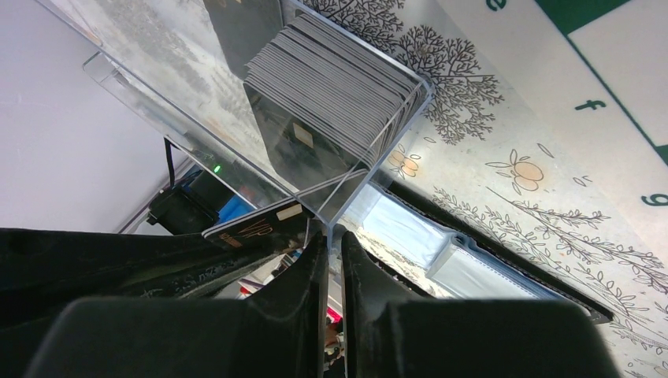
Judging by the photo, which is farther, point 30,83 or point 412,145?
point 30,83

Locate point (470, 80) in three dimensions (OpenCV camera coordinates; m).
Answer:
(0.042, -0.036, 0.107)

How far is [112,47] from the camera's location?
1.454 ft

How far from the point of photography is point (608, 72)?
7.8cm

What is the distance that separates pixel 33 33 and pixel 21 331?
0.636 m

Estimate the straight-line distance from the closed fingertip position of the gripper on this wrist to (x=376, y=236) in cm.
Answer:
14.7

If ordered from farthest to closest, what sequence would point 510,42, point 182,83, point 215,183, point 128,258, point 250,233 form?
point 215,183 → point 182,83 → point 250,233 → point 128,258 → point 510,42

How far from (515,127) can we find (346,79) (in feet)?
0.192

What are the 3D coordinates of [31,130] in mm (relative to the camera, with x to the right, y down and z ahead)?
(-523, -107, 576)

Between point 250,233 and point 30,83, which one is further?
point 30,83

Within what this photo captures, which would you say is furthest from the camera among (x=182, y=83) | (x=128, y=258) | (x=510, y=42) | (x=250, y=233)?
(x=182, y=83)

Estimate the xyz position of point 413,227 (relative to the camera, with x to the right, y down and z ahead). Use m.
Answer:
(0.049, 0.023, 0.219)

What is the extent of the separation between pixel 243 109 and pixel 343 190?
187 mm

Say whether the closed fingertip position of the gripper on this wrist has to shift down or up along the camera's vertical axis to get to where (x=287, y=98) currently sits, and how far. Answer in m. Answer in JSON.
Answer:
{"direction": "up", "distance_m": 0.050}

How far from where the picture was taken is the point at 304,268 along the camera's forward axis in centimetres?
9.9

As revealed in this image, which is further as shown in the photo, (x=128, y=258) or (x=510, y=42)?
(x=128, y=258)

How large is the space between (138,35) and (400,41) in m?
0.299

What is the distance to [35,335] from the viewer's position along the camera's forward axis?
0.089m

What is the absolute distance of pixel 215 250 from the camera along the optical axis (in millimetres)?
134

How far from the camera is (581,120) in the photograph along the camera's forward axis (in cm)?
9.2

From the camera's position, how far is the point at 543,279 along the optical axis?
17.8 cm

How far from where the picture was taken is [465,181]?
154 millimetres

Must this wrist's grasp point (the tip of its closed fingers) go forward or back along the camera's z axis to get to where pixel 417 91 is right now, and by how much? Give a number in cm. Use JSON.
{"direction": "back", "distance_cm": 3.2}

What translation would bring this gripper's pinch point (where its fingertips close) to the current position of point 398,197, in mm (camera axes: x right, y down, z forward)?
(40, -16, 65)

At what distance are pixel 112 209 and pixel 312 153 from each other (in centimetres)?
83.5

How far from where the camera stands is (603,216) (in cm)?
11.6

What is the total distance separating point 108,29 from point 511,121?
1.416 ft
